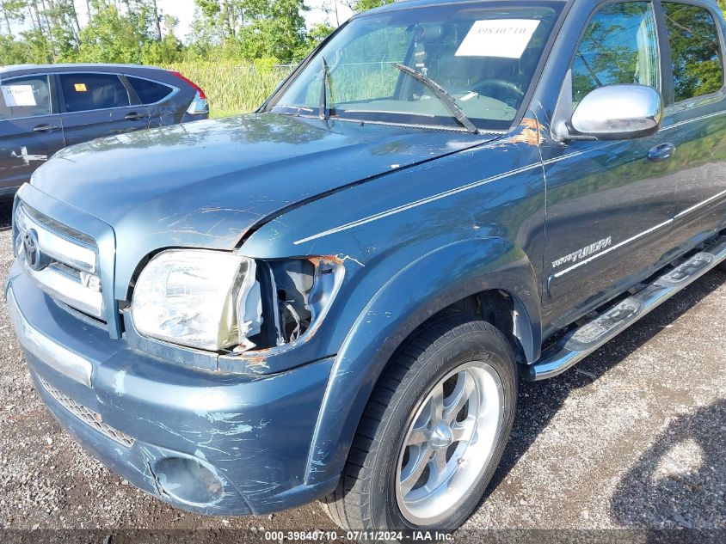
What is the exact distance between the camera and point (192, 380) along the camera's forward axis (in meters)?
1.58

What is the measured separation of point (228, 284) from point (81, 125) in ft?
20.5

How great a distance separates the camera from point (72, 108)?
681 centimetres

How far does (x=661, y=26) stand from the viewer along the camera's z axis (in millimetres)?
3145

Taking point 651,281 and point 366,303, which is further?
point 651,281

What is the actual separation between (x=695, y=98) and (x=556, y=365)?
1.96 metres

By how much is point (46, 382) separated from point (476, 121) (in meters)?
1.89

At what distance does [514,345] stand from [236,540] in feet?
4.31

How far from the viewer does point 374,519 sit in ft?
6.14

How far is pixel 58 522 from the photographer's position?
2.28 meters

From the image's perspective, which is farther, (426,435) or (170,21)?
(170,21)

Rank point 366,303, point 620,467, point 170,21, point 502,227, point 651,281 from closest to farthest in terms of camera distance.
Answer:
1. point 366,303
2. point 502,227
3. point 620,467
4. point 651,281
5. point 170,21

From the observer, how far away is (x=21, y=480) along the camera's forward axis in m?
2.50

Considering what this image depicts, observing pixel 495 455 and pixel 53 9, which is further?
pixel 53 9

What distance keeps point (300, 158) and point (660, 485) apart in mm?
1966

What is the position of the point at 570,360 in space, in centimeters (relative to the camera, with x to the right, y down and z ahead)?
(89, 38, 252)

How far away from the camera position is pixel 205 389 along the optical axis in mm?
1539

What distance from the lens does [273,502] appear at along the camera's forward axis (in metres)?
1.66

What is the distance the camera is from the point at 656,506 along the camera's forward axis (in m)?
2.33

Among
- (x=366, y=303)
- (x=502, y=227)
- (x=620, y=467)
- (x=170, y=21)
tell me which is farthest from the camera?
(x=170, y=21)

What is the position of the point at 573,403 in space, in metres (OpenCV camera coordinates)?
(1.08, 0.68, 3.05)

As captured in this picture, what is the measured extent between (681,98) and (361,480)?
2.76m

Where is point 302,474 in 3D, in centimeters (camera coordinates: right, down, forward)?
(-17, 57, 166)
